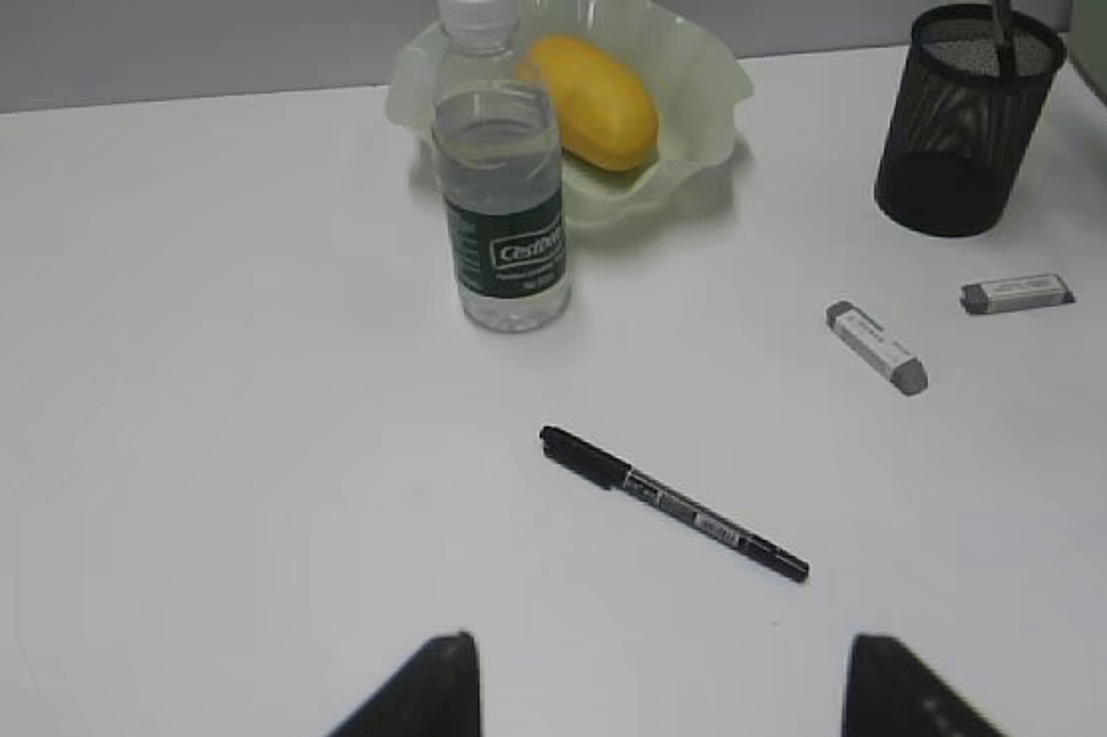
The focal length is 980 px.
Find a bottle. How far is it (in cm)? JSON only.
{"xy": [498, 144], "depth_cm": 43.6}
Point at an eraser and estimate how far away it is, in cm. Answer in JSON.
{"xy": [896, 363], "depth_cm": 49.3}
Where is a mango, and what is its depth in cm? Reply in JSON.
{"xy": [608, 120], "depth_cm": 57.1}
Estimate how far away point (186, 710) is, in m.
0.38
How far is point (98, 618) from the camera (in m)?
0.40
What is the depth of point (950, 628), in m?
0.41
